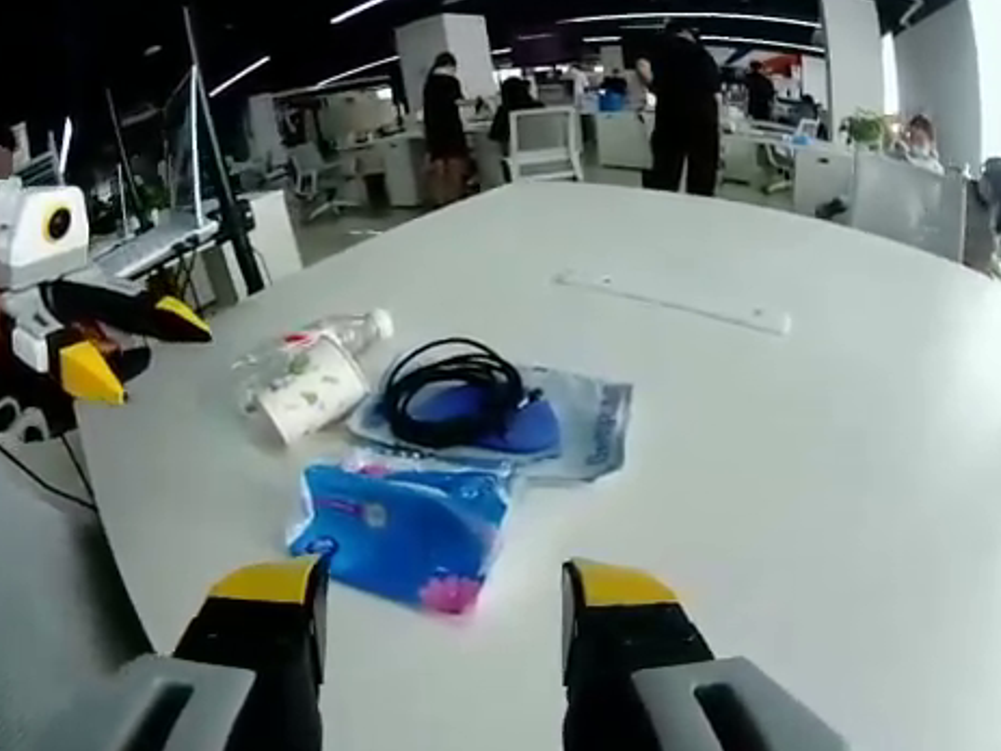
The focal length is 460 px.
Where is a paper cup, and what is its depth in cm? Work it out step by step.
Location: (323, 388)
Opposite edges: (274, 422), (353, 359)
Apparent span = sqrt((353 - 274)**2 + (422 - 359)**2) = 101 px
Physical span ~ 8.3 cm
Distance from the camera = focal length * physical span / apparent span = 460 * 8.3 / 101 = 37.8 cm
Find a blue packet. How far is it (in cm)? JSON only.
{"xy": [405, 529], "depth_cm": 26.1}
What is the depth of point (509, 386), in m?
0.357
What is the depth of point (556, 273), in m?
0.590
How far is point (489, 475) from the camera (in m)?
0.283
